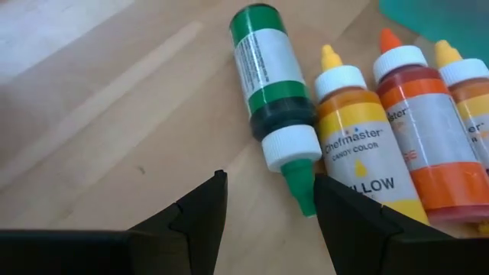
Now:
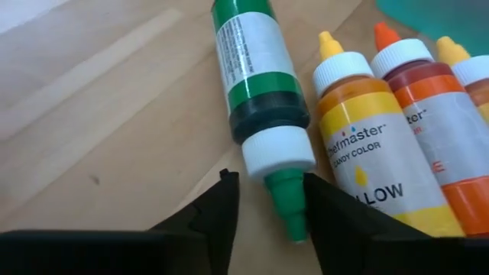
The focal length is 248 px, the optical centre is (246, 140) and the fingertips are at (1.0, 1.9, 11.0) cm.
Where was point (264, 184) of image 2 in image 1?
[280, 171]
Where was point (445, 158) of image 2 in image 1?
[419, 148]
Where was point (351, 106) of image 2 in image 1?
[343, 114]
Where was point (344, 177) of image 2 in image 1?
[344, 169]
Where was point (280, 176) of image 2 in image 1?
[293, 165]
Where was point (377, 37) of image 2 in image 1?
[380, 41]
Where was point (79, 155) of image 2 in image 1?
[126, 150]
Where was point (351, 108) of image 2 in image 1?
[343, 115]
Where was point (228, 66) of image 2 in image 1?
[247, 76]
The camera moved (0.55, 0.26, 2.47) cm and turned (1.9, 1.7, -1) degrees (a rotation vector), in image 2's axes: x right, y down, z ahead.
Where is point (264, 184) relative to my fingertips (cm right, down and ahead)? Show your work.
In image 1: (280, 171)
Lens distortion: small
Without the rotation = (280, 171) rotated by (-1.9, -1.7, 1) degrees = (272, 180)
Disparity in x = 272 − 264 = 8 px, too small to triangulate
Depth ≈ 10.1 cm
Right of the camera = (x − centre x) × depth ÷ focal length = (264 − 246) × 10.1 ÷ 248 = 0.7 cm
Down from the camera = (y − centre y) × depth ÷ focal length = (184 − 140) × 10.1 ÷ 248 = 1.8 cm
From the fingertips = (right, down, depth) − fingertips = (0.7, 1.8, 10.1) − (1.0, 1.9, 11.0) = (-0.3, -0.1, -0.9) cm
If I closed now, would that point be between the fingertips? yes
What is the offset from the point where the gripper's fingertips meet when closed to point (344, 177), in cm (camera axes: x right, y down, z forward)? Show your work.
In image 1: (344, 169)
Lens distortion: small
Without the rotation = (344, 169) rotated by (-1.9, -1.7, 1) degrees = (335, 179)
Disparity in x = 335 − 344 = -9 px, too small to triangulate
Depth ≈ 9.0 cm
Right of the camera = (x − centre x) × depth ÷ focal length = (344 − 246) × 9.0 ÷ 248 = 3.6 cm
Down from the camera = (y − centre y) × depth ÷ focal length = (177 − 140) × 9.0 ÷ 248 = 1.3 cm
From the fingertips = (right, down, depth) − fingertips = (3.6, 1.3, 9.0) − (1.0, 1.9, 11.0) = (2.6, -0.6, -2.0) cm
If I closed now, would that point be between the fingertips? maybe
